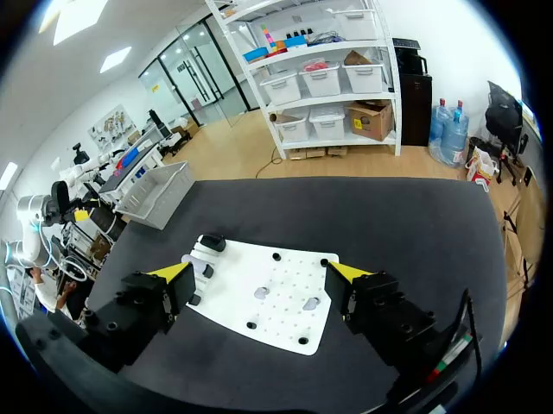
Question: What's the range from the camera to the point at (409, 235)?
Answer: 22.6 cm

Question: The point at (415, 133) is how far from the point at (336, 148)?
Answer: 82.4 cm

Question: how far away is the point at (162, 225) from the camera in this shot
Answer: 48.7 cm

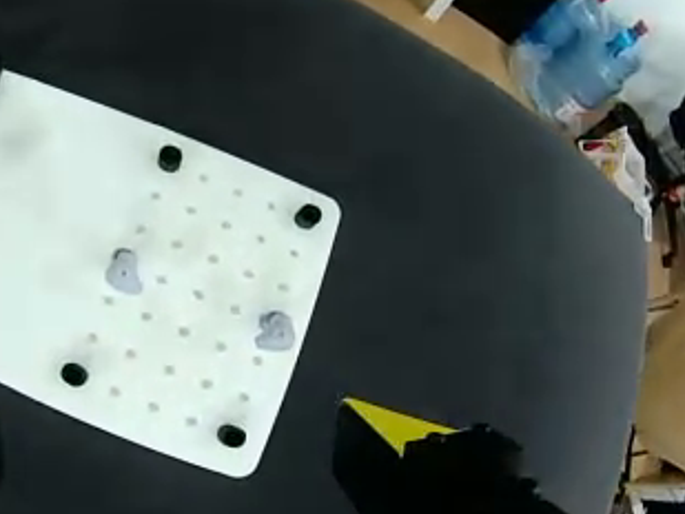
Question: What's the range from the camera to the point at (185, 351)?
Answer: 21.4 cm

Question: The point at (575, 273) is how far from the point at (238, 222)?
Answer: 28.9 cm

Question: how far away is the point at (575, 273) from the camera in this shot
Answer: 36.7 cm

